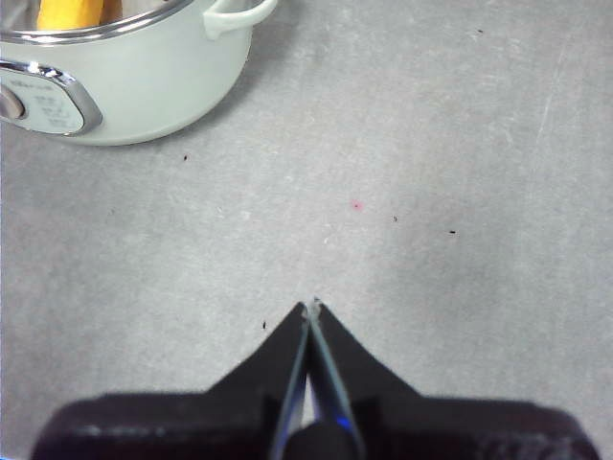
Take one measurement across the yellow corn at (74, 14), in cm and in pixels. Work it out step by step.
Physical size ~ 4.7 cm
Edge pixels: (38, 14), (101, 14)
Size in pixels = 101 - 38 = 63 px
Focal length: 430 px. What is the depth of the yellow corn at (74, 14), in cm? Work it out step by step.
Distance = focal length * physical size / size in pixels = 430 * 4.7 / 63 = 32.1 cm
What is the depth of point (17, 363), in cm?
31.8
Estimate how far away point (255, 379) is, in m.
0.083
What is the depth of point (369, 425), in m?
0.062
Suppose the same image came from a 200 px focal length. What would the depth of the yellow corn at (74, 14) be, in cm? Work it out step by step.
Distance = focal length * physical size / size in pixels = 200 * 4.7 / 63 = 14.9 cm
